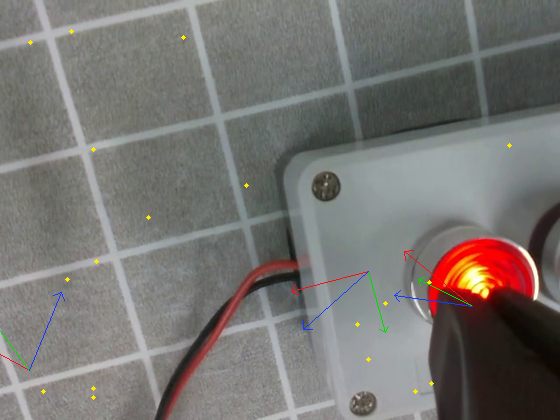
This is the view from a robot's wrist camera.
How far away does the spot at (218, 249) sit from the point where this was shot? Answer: 185 millimeters.
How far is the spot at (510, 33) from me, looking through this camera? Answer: 183 millimeters.
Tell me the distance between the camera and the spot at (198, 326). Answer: 188 millimeters.
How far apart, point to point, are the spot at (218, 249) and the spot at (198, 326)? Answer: 28 millimeters.
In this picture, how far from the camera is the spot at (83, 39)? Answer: 170 millimeters.
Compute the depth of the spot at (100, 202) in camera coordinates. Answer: 179 millimeters.
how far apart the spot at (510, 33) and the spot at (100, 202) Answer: 151 millimeters.
